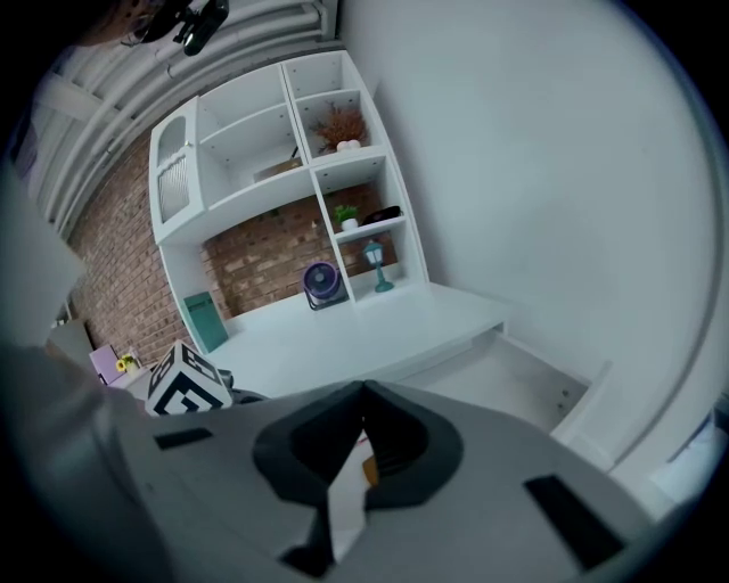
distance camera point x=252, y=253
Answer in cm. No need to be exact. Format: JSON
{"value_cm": 78}
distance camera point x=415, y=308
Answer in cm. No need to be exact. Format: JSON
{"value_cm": 44}
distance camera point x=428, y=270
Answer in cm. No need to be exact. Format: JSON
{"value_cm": 88}
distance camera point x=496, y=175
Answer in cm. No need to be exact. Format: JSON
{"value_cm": 33}
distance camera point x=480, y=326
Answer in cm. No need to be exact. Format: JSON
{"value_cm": 27}
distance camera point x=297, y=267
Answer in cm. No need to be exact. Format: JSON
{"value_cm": 84}
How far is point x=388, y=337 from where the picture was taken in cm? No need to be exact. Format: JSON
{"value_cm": 34}
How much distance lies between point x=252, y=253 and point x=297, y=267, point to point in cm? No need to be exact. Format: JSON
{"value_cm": 25}
